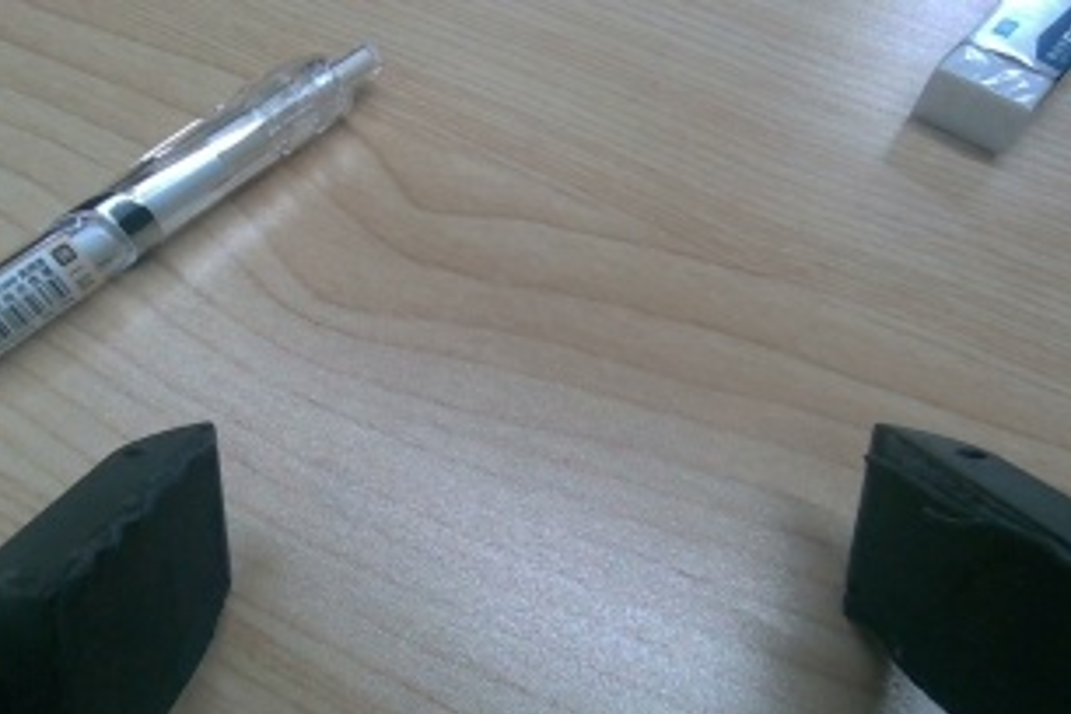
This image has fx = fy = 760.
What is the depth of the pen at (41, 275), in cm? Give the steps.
Real span ≈ 1.0 cm
Opposite edges: (25, 251), (64, 309)
Span in the image = √((64 - 25)² + (309 - 251)²) = 70 px
Depth = focal length · real span / span in the image = 760 · 1.0 / 70 = 10.9 cm
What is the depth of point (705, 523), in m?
0.105
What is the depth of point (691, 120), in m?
0.143
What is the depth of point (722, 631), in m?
0.098
